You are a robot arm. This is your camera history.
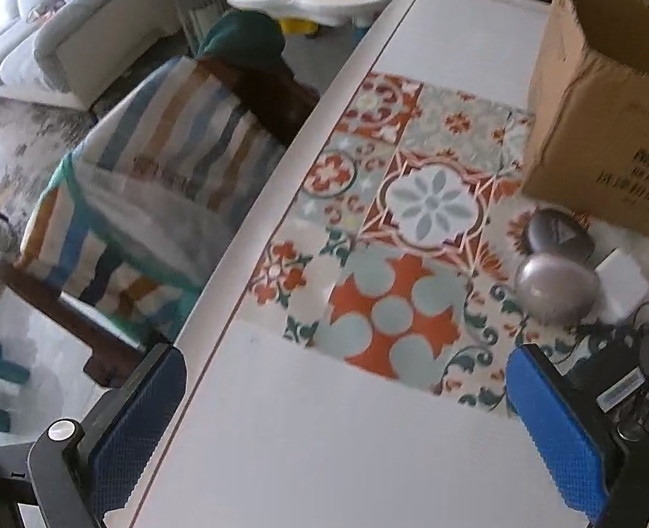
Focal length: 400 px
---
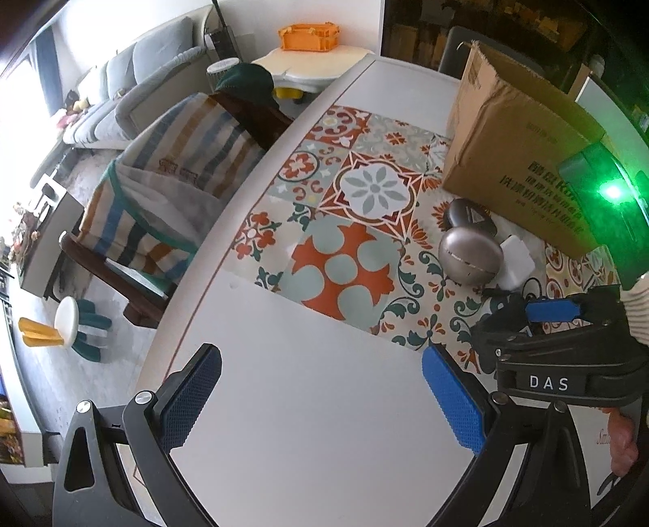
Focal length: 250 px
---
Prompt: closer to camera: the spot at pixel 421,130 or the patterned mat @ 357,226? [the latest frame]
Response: The patterned mat @ 357,226

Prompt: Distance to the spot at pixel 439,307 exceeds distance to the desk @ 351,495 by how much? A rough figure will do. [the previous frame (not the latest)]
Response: 5 cm

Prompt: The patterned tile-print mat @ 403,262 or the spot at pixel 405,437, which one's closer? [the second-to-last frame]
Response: The spot at pixel 405,437

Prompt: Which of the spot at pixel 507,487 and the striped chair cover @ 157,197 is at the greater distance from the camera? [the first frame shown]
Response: The striped chair cover @ 157,197

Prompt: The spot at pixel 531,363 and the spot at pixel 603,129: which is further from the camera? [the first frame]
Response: The spot at pixel 603,129

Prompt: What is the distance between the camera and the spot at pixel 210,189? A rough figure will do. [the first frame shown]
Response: 39 cm

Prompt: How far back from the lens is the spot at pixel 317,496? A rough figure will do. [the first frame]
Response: 22 cm

